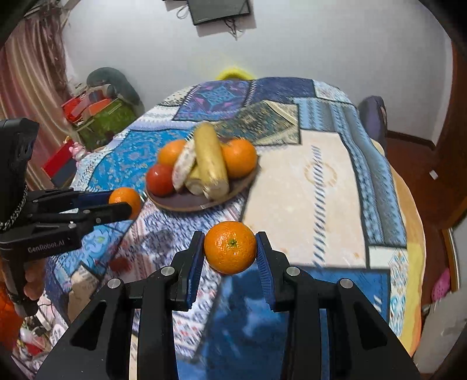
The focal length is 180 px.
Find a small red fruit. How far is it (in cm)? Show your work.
Position in the image: (159, 180)
Endpoints: (158, 163), (160, 196)
Apparent size = sqrt((160 - 158)^2 + (196 - 163)^2) = 33 px
Actual size ≈ 5.1 cm
Distance from the camera = focal length * actual size / apparent size = 180 * 5.1 / 33 = 27.8 cm
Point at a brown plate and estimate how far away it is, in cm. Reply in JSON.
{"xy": [180, 203], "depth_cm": 26.0}
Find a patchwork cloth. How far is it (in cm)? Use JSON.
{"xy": [320, 175], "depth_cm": 25.4}
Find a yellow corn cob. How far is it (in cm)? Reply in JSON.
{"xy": [210, 156], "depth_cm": 22.9}
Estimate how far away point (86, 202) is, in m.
0.157
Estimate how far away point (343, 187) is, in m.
0.230
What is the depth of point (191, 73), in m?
1.167
